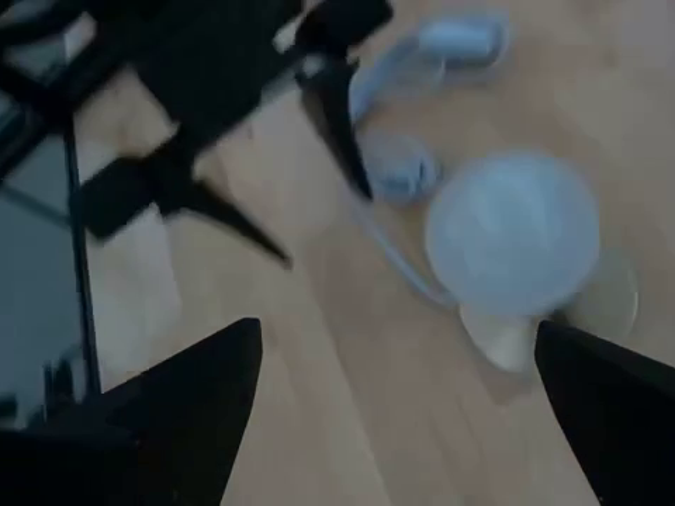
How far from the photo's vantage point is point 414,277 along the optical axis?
31.7cm

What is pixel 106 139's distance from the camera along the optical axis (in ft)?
1.900

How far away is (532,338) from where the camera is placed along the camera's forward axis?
0.874 feet

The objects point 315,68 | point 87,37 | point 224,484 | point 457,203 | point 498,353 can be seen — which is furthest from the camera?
point 87,37

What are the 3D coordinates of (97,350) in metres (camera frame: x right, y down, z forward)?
(-0.244, 0.099, 0.470)

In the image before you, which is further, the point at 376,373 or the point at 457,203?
the point at 376,373

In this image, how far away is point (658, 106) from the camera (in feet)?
0.882

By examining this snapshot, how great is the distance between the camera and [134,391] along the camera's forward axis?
0.228 ft

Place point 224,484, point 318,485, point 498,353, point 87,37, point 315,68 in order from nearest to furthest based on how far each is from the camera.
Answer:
point 224,484 < point 315,68 < point 498,353 < point 318,485 < point 87,37

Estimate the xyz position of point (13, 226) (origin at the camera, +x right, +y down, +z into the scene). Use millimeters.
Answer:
(-444, -36, 636)

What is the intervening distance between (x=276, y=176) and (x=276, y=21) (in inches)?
8.73

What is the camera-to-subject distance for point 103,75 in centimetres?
61.0

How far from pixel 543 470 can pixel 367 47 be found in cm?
35.2

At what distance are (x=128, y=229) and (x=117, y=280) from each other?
0.187 ft

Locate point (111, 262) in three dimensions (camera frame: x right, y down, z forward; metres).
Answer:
(-0.244, 0.010, 0.501)

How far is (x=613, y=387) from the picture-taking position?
7.5 centimetres

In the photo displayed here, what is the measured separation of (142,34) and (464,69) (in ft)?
0.771

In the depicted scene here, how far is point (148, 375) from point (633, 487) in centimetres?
8.1

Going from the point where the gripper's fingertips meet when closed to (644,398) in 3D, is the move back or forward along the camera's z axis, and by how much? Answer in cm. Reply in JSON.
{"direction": "back", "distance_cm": 4.1}

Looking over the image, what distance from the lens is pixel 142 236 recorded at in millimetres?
487

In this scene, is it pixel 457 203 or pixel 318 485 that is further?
pixel 318 485

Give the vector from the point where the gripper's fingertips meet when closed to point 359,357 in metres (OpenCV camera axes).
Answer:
(0.001, 0.055, 0.212)

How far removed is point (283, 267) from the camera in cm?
37.9

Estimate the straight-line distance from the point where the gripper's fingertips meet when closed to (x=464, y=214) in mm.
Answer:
67

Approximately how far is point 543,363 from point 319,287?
261mm

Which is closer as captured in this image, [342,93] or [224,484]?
[224,484]

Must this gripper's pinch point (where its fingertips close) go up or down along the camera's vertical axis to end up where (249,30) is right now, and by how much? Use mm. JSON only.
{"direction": "up", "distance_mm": 115}
